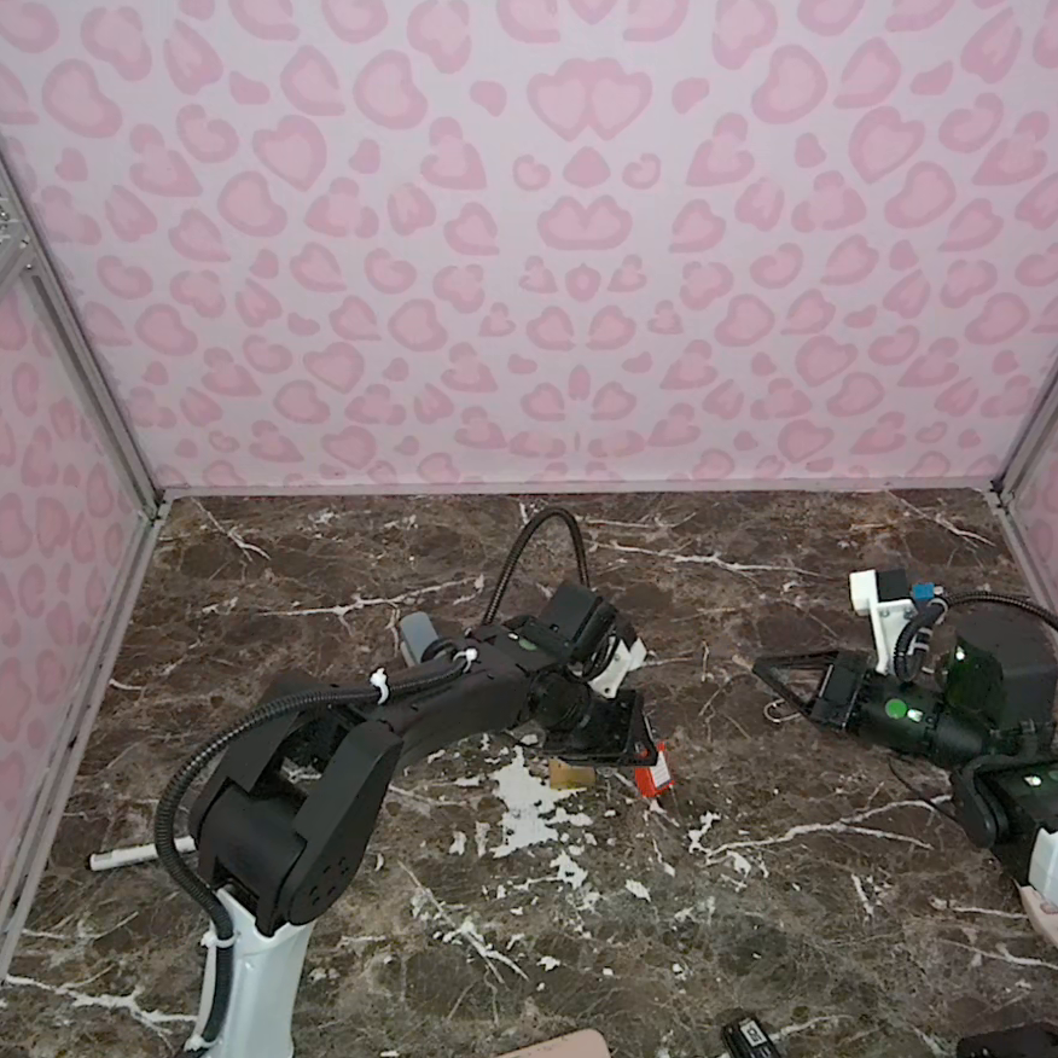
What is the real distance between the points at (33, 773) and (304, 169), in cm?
72.3
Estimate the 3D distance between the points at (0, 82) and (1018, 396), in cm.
119.1
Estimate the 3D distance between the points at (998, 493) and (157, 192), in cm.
112.5
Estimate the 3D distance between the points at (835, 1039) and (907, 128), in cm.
87.0
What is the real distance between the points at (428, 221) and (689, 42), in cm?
31.4
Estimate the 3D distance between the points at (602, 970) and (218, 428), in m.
0.814
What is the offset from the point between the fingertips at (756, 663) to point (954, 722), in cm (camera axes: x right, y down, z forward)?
11.7, 3.1, -11.8
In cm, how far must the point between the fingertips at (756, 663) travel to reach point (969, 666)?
19.0
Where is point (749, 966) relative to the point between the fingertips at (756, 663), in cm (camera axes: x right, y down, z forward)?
0.6, 28.6, 5.1
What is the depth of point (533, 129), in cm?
90.9
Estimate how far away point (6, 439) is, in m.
0.968
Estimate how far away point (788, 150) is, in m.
0.929
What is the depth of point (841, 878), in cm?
89.0
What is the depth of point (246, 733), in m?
0.483
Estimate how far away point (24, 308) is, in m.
0.990
